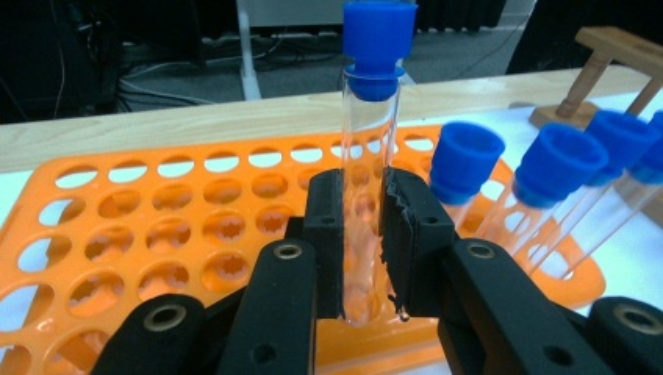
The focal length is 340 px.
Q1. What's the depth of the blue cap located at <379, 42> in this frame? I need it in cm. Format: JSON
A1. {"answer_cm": 6.3}

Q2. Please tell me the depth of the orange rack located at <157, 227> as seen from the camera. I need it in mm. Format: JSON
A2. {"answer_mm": 146}

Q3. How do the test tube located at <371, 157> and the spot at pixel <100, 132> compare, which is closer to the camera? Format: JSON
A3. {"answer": "test tube located at <371, 157>"}

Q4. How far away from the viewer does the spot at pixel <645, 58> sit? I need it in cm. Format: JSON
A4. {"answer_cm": 22.8}

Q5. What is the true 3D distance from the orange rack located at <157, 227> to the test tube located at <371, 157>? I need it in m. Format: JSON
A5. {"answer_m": 0.111}

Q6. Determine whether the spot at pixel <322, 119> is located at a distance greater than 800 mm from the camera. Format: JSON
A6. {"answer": false}

